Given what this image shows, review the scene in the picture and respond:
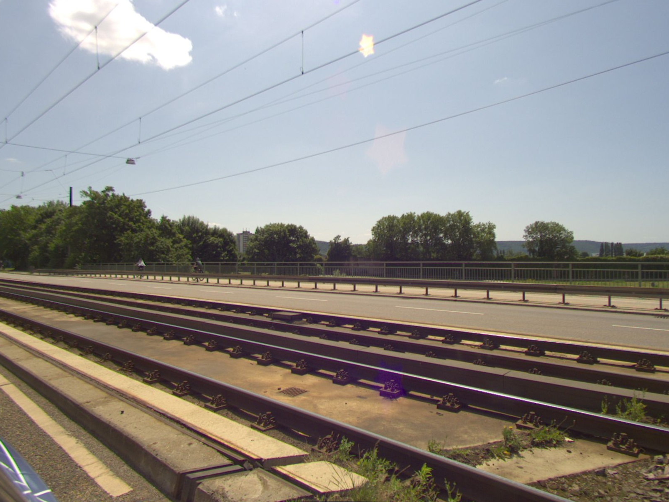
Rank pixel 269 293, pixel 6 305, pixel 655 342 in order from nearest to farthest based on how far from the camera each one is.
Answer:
pixel 655 342 < pixel 6 305 < pixel 269 293

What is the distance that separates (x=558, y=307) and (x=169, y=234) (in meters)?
53.4

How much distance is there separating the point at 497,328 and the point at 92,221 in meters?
58.3

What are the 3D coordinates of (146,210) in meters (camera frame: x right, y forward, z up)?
(-27.50, 61.38, 5.79)

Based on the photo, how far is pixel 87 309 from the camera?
12.6 metres

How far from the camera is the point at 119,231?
62123 mm

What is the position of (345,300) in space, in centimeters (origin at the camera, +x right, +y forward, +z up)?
(50, 1871, -218)

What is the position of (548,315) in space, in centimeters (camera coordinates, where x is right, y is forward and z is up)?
(689, 1332, -200)

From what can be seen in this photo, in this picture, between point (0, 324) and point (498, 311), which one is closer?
point (0, 324)

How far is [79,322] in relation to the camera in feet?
35.1

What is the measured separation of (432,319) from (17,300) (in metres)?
14.9

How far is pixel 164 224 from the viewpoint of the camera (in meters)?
59.2

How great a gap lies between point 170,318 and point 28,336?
10.2 feet

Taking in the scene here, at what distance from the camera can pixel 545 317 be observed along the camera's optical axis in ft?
41.6

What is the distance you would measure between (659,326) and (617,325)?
0.94 meters

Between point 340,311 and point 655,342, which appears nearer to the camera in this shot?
point 655,342

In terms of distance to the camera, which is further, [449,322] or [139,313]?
[139,313]

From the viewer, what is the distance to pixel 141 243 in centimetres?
5357

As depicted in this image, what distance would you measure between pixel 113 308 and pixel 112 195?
51633 millimetres

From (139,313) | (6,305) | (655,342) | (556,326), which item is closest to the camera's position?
(655,342)

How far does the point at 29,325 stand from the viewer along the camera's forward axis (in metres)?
10.3

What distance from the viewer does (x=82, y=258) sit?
59689 mm

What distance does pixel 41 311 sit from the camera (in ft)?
43.3
